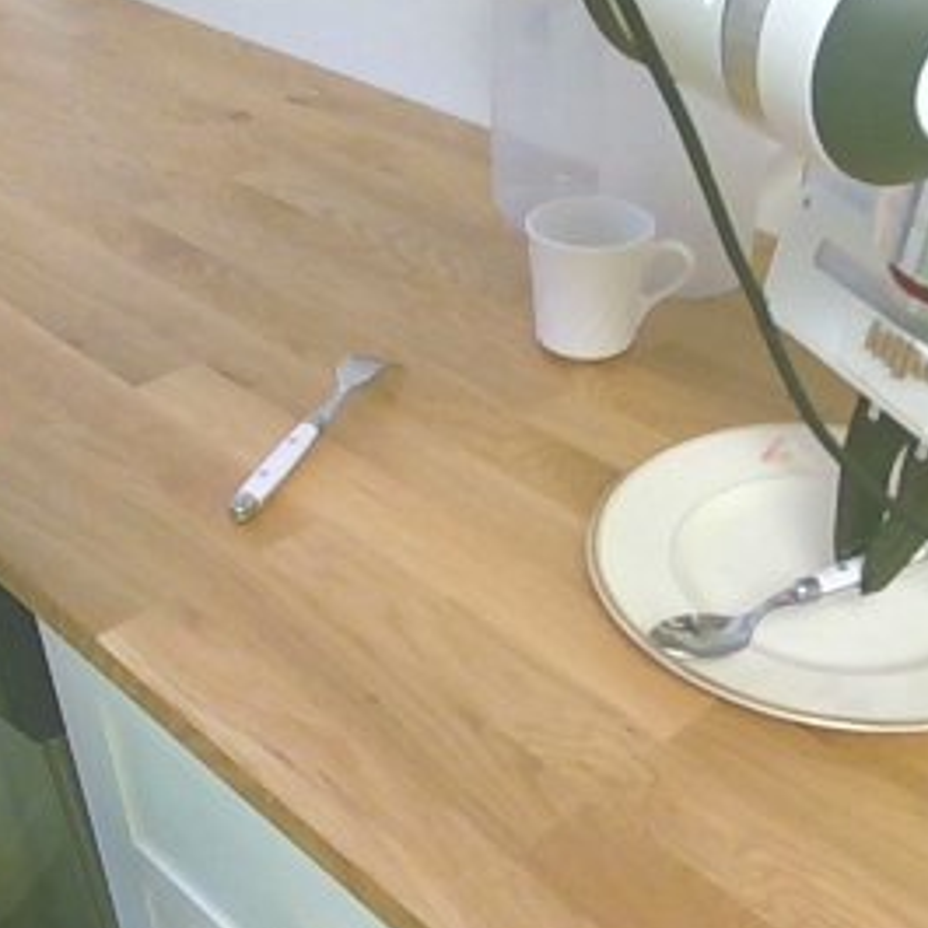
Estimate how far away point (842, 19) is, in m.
0.404
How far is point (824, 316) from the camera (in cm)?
61.5
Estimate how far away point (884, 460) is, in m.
0.616
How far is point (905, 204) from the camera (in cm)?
52.1
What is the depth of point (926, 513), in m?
0.614
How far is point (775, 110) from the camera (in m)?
0.443
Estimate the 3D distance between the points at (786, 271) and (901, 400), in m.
0.088
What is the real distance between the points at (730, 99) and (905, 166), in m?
0.069
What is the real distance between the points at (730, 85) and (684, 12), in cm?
2.9
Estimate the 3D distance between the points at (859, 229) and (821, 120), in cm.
16.5
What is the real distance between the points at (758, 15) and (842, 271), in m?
0.190
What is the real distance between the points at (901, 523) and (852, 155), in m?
0.223
